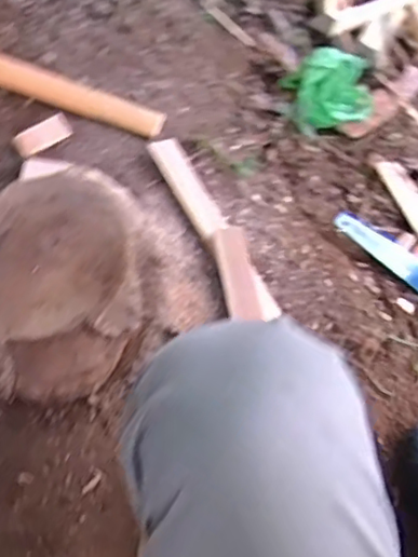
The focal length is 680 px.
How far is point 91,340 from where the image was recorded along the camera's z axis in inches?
27.65

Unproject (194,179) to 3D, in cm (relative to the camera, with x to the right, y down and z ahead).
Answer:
(-2.0, -13.6, 92.3)

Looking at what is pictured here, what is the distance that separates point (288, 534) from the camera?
0.941 ft

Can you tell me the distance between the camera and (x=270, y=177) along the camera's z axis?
1049 mm

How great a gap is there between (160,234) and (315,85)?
0.505 meters

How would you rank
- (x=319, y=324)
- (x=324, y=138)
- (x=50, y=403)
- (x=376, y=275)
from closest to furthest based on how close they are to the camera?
(x=50, y=403), (x=319, y=324), (x=376, y=275), (x=324, y=138)

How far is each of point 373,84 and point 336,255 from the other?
0.473 metres

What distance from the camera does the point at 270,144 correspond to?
1.090 metres

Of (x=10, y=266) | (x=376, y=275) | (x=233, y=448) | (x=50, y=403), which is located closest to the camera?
(x=233, y=448)

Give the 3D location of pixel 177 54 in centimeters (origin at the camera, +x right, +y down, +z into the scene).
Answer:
(-5.2, -36.5, 108.5)

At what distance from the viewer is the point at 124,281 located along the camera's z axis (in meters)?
0.695

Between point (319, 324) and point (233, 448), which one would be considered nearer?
point (233, 448)

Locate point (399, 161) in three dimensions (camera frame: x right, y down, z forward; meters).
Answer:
(0.333, -0.208, 1.209)

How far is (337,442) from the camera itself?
0.303 metres

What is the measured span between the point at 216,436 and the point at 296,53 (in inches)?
44.23

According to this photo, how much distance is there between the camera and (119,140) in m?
0.957

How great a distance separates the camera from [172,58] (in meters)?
1.076

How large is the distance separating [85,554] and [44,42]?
0.730 metres

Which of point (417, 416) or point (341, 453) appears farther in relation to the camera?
point (417, 416)

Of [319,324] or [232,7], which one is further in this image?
[232,7]

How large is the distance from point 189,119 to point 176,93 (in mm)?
47

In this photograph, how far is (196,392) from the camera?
0.996 ft

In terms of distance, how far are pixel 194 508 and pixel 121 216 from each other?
18.05 inches
